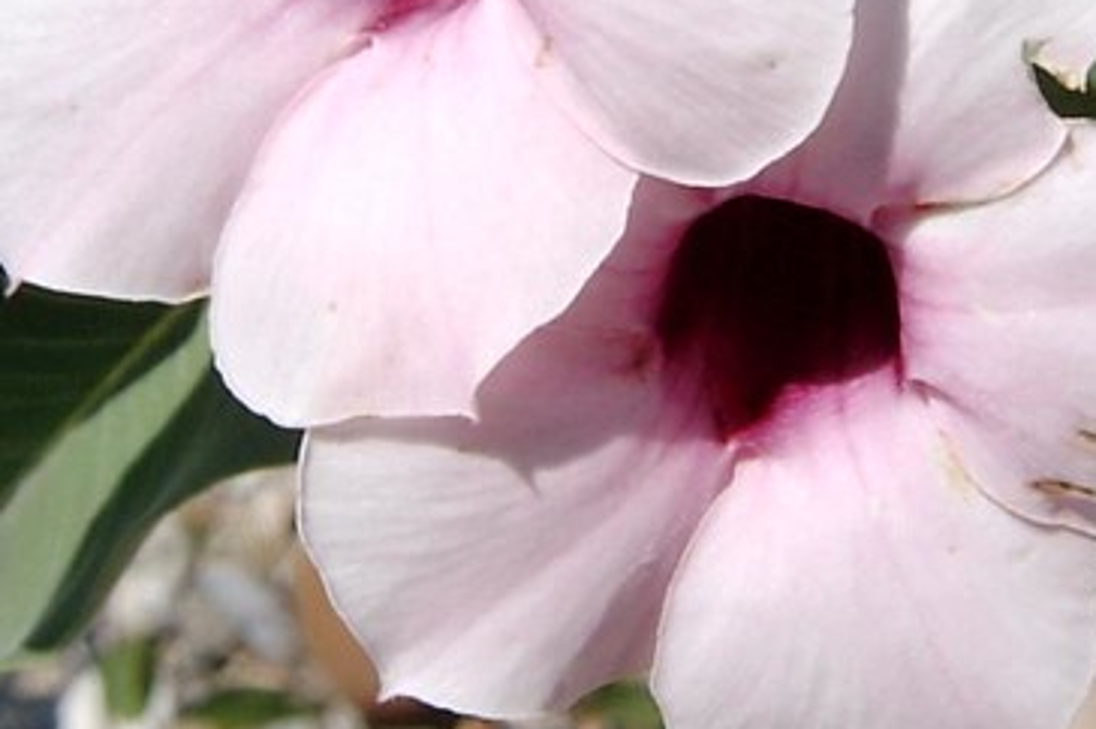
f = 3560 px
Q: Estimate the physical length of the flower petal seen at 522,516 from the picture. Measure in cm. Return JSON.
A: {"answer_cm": 3.6}
